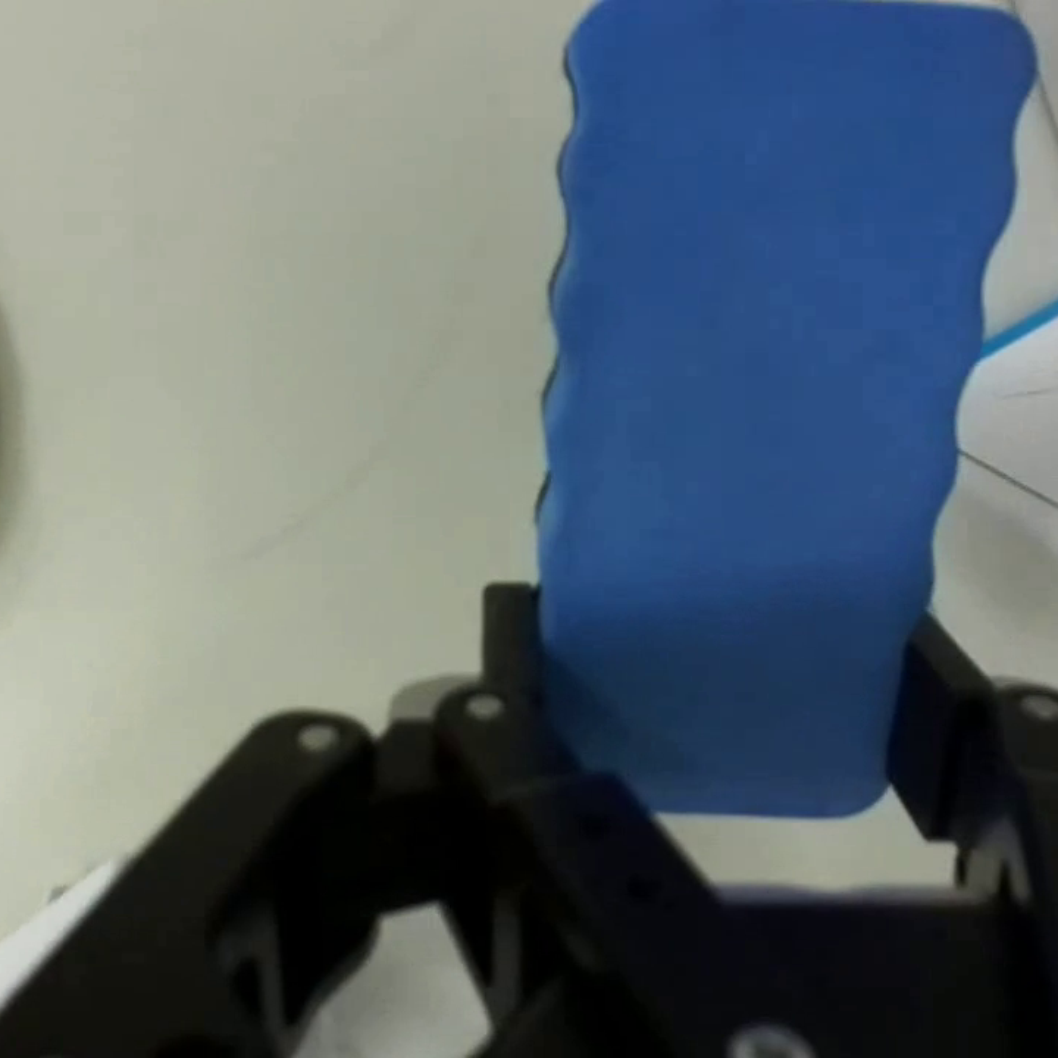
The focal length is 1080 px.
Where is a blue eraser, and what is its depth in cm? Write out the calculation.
Pixel: (789, 163)
Edge pixels: (548, 391), (953, 417)
Span in pixels = √((953 − 548)² + (417 − 391)²) = 406 px
Real span ≈ 5.0 cm
Depth = focal length × real span / span in pixels = 1080 × 5.0 / 406 = 13.3 cm
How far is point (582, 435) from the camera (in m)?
0.136
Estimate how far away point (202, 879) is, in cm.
9.5
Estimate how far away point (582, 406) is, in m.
0.135
